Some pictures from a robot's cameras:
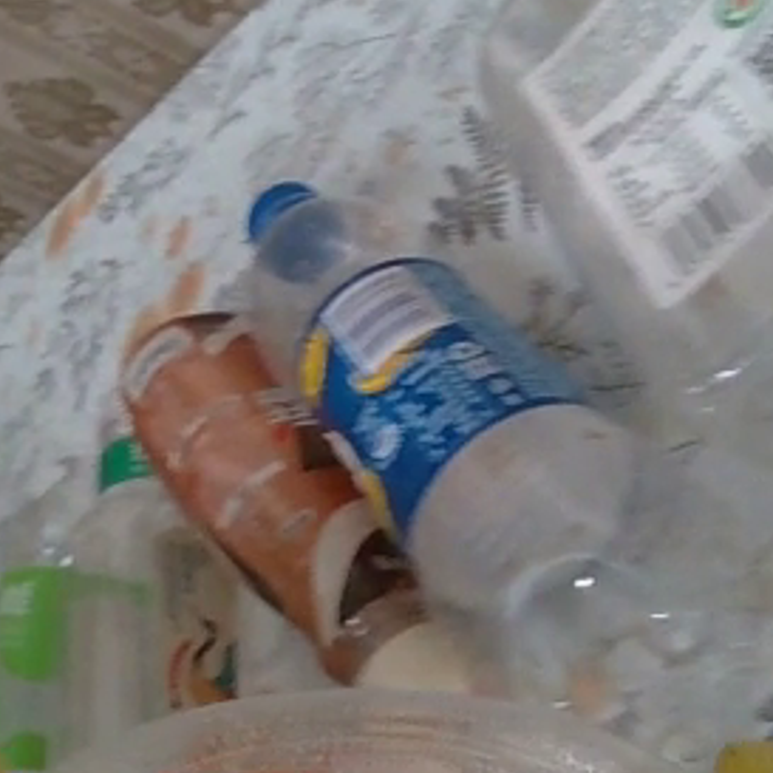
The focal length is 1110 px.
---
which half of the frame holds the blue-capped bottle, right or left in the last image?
right
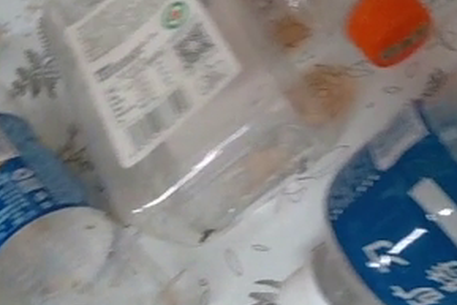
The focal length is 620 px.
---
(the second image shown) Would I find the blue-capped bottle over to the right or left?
left
